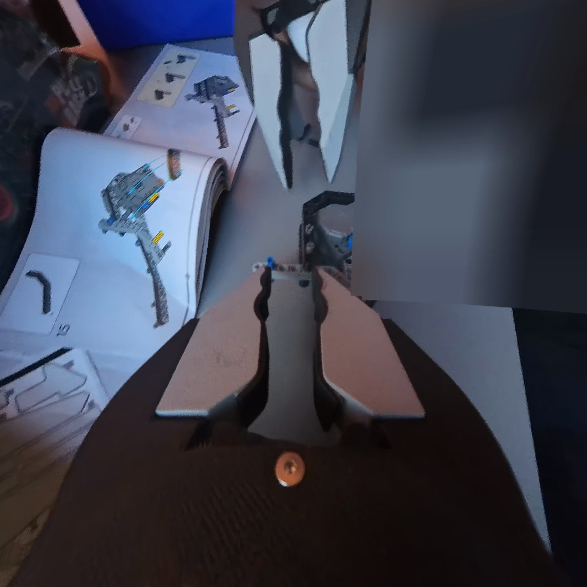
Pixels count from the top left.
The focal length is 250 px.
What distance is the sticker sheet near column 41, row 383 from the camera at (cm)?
15.2 cm.
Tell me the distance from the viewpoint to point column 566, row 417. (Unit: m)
0.175 m.
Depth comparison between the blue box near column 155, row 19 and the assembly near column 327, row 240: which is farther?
The blue box.
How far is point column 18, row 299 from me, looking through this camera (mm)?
167 mm.
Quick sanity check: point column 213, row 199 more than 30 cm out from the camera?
No.
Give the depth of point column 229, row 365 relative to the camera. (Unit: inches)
3.0 in.
